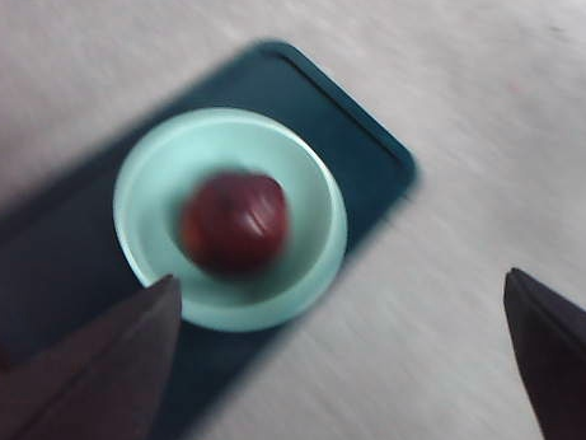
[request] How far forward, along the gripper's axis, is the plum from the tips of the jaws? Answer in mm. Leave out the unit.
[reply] 180
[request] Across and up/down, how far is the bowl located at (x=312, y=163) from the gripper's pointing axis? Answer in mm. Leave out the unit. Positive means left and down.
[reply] [21, 60]
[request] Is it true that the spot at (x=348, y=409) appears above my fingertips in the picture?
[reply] no
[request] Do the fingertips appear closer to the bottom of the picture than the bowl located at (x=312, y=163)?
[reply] yes
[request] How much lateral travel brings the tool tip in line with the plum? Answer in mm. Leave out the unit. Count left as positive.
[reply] 62
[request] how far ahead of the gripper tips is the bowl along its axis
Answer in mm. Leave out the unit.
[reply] 223
